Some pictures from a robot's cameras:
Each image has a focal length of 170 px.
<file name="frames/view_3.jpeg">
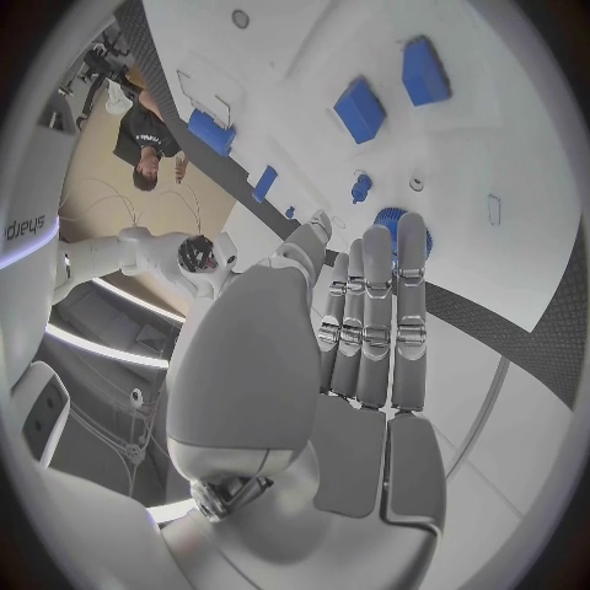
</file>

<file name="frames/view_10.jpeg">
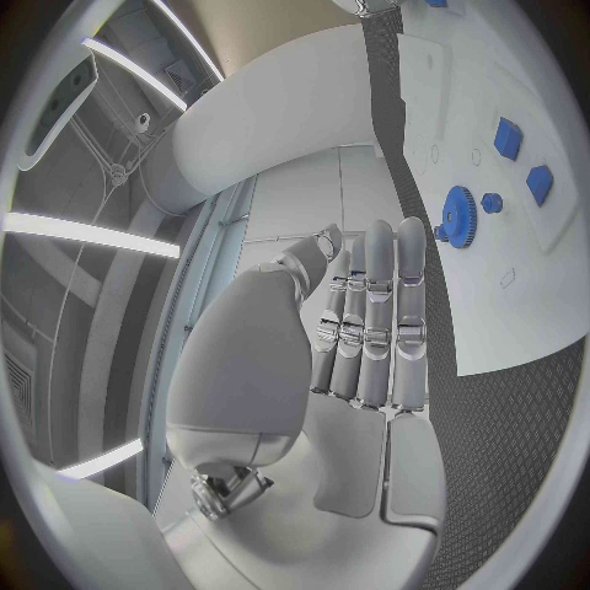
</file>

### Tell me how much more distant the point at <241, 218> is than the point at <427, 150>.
With the point at <427, 150> set to zero depth, the point at <241, 218> sits at 136.2 centimetres.

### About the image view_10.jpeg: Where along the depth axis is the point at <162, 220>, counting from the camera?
The point at <162, 220> is at a depth of 141.8 centimetres.

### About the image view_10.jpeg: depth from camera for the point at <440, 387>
The camera's distance to the point at <440, 387> comes out to 21.5 centimetres.

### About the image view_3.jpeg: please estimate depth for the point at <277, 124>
In camera coordinates, the point at <277, 124> has a depth of 12.5 centimetres.

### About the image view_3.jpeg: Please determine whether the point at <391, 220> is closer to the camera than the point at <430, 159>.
No

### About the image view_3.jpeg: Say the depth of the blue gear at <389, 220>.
The picture puts the blue gear at <389, 220> at a depth of 12.4 centimetres.

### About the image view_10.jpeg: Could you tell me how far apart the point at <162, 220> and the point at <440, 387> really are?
Measured point to point, the point at <162, 220> and the point at <440, 387> are 225.2 centimetres apart.

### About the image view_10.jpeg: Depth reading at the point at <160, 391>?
From the lens, the point at <160, 391> is about 126.5 centimetres away.

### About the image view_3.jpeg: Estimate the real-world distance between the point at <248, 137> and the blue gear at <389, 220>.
The segment joining the point at <248, 137> and the blue gear at <389, 220> has a length of 18.1 centimetres.

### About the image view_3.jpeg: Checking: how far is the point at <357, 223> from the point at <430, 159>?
The real-world distance between the point at <357, 223> and the point at <430, 159> is approximately 12.2 centimetres.

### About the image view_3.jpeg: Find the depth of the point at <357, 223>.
Relative to the camera, the point at <357, 223> sits at a depth of 18.7 centimetres.

